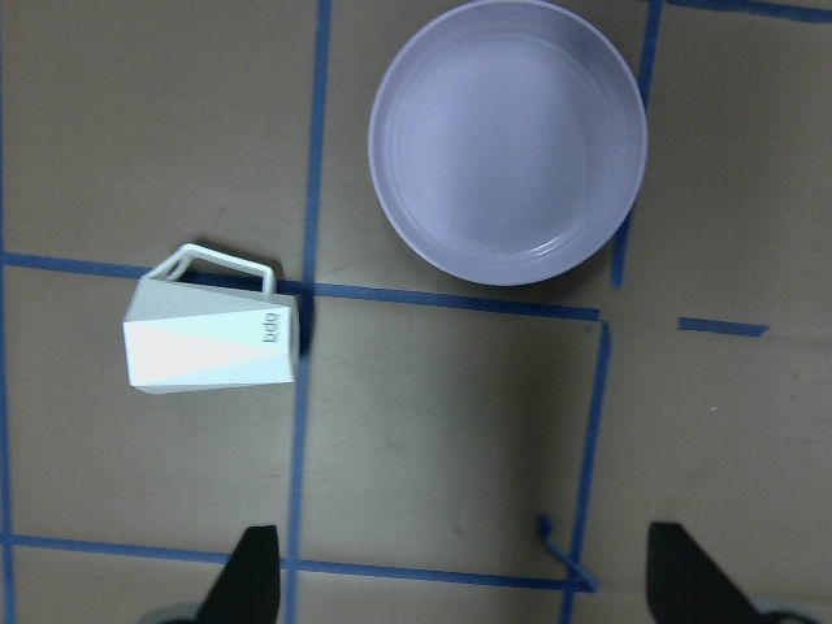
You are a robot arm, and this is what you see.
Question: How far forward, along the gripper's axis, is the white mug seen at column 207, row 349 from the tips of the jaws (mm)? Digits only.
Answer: 251

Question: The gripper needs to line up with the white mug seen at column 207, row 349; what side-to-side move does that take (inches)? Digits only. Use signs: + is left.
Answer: +6.2

